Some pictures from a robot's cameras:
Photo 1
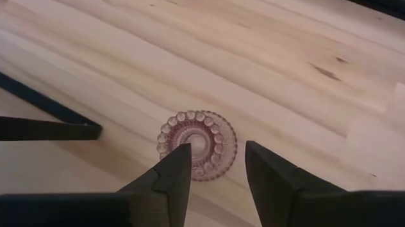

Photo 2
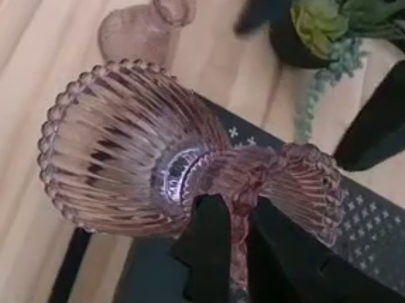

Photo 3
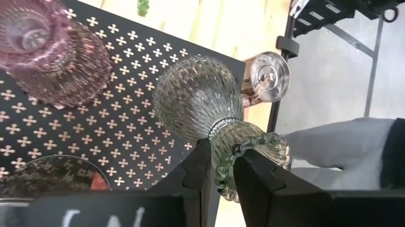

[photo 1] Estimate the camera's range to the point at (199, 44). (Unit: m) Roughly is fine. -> 0.23 metres.
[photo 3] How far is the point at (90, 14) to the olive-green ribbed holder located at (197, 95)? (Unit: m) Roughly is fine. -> 0.12 metres.
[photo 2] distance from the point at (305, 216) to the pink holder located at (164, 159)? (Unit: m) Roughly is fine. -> 0.04 metres.
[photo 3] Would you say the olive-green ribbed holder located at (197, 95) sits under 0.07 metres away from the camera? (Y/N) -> N.
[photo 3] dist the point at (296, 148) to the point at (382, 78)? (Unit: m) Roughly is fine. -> 1.76 metres.
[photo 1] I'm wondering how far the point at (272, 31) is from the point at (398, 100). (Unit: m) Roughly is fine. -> 0.14 metres.
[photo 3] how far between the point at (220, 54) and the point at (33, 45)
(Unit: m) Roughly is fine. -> 0.16 metres.
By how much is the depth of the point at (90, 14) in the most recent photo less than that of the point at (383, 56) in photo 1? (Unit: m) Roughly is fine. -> 0.05 metres.
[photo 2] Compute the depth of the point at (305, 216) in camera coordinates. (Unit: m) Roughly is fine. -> 0.12 metres.
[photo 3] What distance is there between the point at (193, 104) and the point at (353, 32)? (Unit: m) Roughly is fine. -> 2.32 metres.
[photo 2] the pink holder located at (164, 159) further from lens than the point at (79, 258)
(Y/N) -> N.
